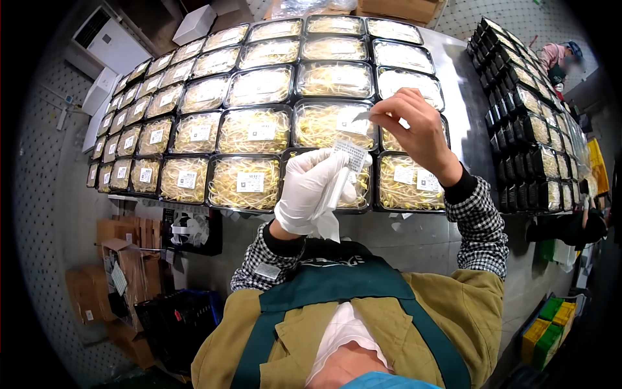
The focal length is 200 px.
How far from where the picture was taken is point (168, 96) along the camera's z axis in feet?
1.441

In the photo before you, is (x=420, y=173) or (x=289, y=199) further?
(x=420, y=173)

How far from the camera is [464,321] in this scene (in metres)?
0.163

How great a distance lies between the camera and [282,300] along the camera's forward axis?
0.253 m

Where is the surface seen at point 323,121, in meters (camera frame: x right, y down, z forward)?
(0.004, -0.159, 0.404)

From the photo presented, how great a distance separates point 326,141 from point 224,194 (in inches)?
9.82

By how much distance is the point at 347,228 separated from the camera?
1519 millimetres

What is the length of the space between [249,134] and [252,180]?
0.354 feet

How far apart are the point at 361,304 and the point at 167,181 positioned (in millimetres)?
526

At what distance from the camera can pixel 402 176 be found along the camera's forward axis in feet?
1.231

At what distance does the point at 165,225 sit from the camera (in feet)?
4.621

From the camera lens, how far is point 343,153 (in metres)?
0.218

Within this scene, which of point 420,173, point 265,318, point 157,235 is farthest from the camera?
point 157,235

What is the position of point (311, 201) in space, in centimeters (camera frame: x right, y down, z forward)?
(-1.1, 0.5, 21.7)

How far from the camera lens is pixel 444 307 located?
21.1 cm

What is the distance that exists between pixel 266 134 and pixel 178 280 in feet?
6.312

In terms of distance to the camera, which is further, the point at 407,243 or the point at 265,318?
the point at 407,243

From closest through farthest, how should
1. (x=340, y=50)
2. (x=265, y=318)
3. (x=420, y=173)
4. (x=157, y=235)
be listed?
(x=265, y=318) < (x=420, y=173) < (x=340, y=50) < (x=157, y=235)

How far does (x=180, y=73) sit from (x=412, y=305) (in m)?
0.873

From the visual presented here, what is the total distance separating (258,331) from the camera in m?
0.198

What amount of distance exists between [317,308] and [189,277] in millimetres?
1823

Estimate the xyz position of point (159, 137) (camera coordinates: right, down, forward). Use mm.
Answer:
(-476, -175, 424)
